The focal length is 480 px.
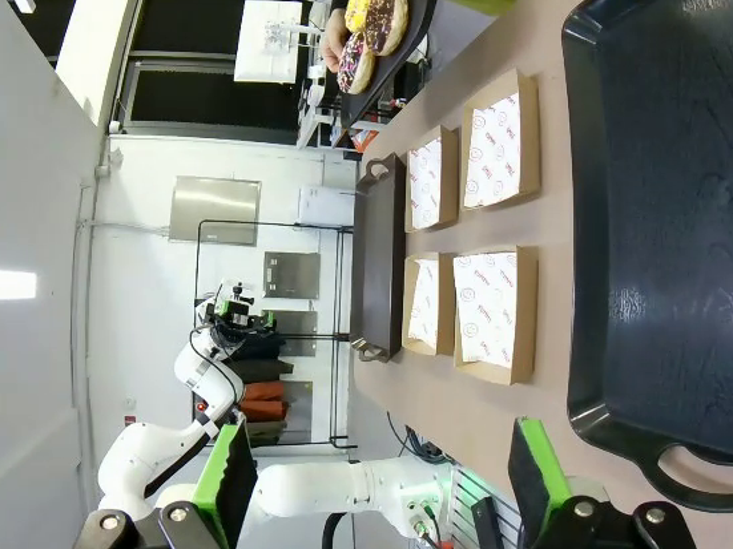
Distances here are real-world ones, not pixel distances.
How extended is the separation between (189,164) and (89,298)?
58.31 inches

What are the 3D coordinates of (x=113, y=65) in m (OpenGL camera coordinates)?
(-2.296, 1.928, -3.707)

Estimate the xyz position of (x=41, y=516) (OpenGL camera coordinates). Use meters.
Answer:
(-2.181, -1.583, -2.408)

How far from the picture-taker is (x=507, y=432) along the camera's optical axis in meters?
0.51

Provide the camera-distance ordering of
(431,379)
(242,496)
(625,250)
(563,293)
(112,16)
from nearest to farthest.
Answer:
(242,496)
(625,250)
(563,293)
(431,379)
(112,16)

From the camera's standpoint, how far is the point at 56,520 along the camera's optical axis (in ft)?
8.66

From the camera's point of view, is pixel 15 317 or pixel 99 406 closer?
pixel 15 317

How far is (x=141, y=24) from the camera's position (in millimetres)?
4043

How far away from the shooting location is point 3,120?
200.9 cm

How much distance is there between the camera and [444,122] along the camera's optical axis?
72.1 centimetres

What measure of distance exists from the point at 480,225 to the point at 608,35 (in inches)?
11.59

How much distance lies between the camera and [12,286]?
2.31 meters

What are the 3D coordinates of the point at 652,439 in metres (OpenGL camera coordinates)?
(0.215, -0.121, -0.303)

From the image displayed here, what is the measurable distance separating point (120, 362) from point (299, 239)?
1.94m

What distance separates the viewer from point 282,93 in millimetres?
4411

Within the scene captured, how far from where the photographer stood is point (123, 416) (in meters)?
3.72

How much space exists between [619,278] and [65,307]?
382.4 cm

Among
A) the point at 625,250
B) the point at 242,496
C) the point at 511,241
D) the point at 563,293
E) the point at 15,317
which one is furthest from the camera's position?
the point at 15,317

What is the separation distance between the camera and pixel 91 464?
3461mm

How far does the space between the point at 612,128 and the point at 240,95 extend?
4464 millimetres

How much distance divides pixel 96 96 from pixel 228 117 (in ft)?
4.14

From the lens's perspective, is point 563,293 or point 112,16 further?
point 112,16

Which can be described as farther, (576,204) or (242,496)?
(576,204)
